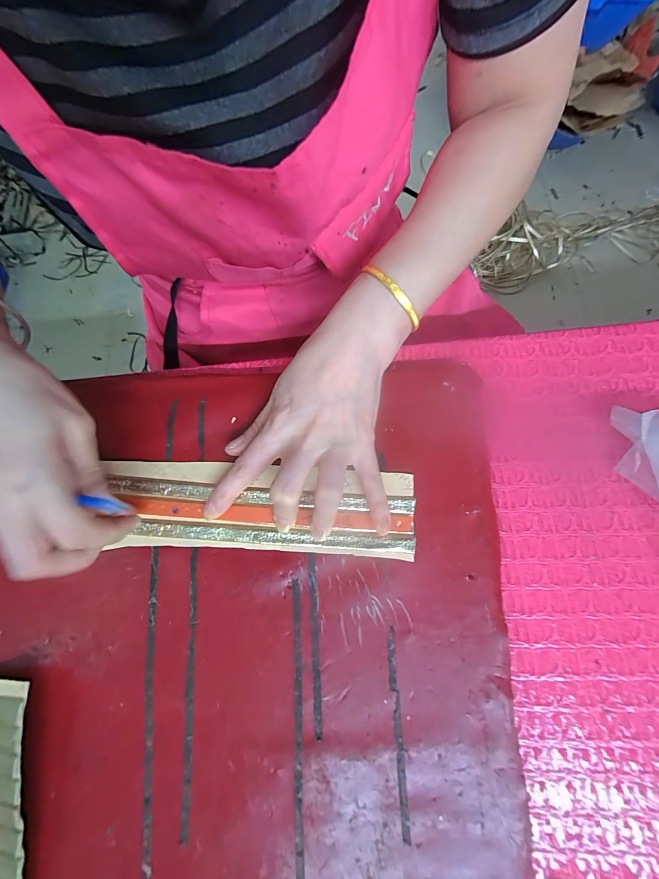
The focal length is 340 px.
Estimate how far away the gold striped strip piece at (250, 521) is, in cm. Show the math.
Endpoints: (111, 493), (415, 507)
Actual size ≈ 19.7 cm
Size in pixels = √((415 - 111)² + (507 - 493)²) = 304 px
Distance from the camera = focal length × actual size / size in pixels = 340 × 19.7 / 304 = 22.0 cm
